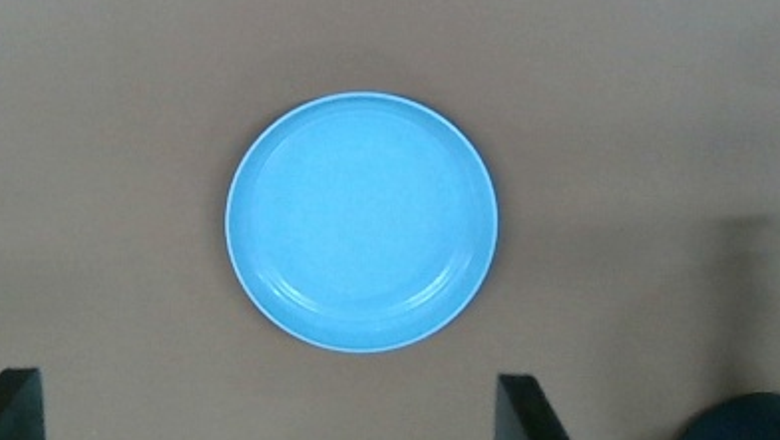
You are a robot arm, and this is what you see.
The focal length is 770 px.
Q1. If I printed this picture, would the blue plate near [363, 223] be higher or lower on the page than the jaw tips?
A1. higher

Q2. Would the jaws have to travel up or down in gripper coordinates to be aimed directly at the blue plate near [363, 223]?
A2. down

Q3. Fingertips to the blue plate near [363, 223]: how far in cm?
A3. 42 cm

